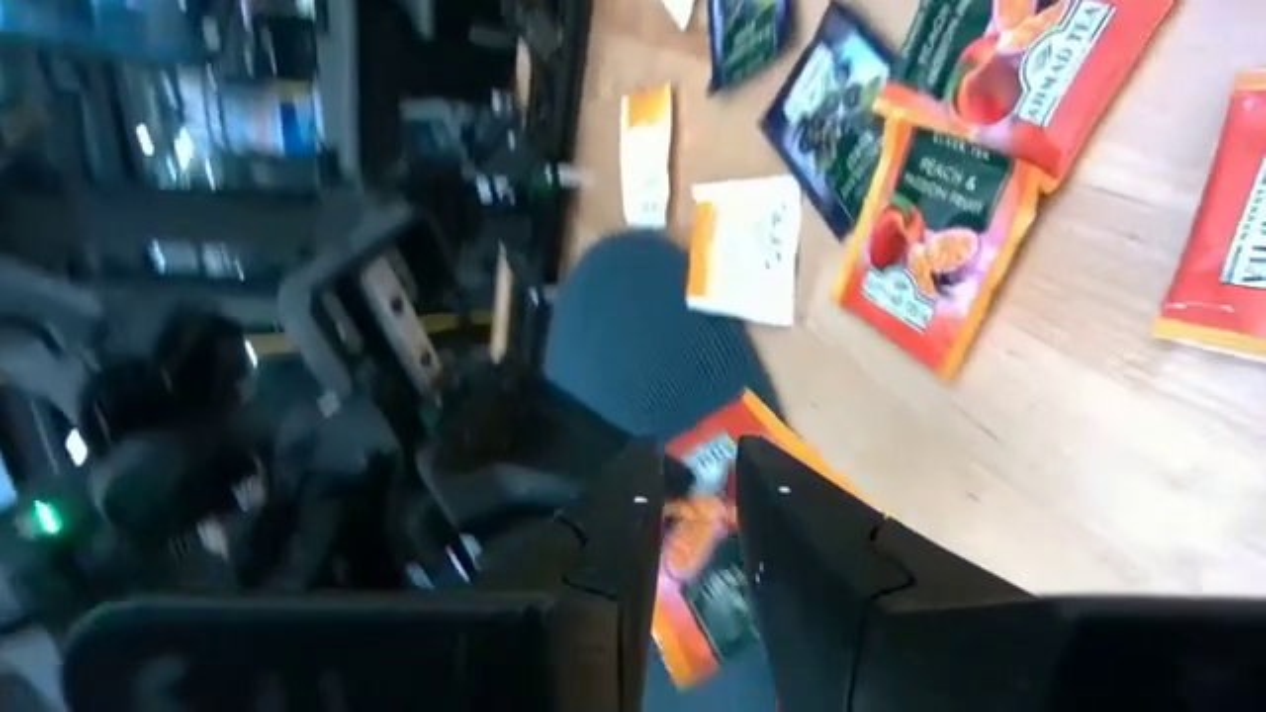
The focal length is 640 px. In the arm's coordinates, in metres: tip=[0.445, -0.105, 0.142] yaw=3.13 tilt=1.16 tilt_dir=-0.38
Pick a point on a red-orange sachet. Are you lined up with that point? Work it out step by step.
Red-orange sachet: at (1211, 319)
Where the gripper would land if lowered straight down: (1162, 428)
Error right in the image: about 0.013 m
Error up in the image: about 0.029 m
Image right, in the arm's axes = (cos(yaw), sin(yaw)) = (cos(3.13), sin(3.13)) = (-1.000, 0.012)
Image up, in the arm's axes = (-sin(yaw), cos(yaw)) = (-0.012, -1.000)
Move = error right * image right + error up * image up = 0.013 * (-1.000, 0.012) + 0.029 * (-0.012, -1.000) = (-0.013, -0.029) m
Goal = tip + move = (0.445, -0.105) + (-0.013, -0.029) = (0.432, -0.134) m
Distance to move = sqrt((-0.013)^2 + (-0.029)^2) = 0.032 m
Lined up (within 0.02 m)? 0.032 >= 0.02, so no
